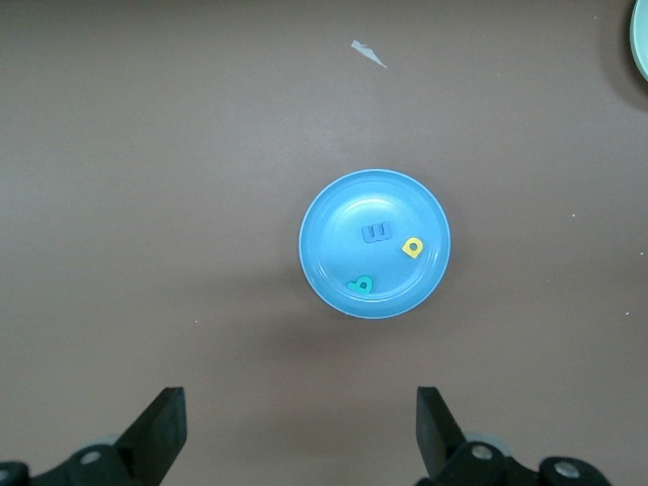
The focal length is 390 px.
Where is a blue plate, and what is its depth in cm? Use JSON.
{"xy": [375, 235], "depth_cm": 52.8}
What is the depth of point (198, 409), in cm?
56.4
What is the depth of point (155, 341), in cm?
55.1
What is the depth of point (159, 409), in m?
0.13
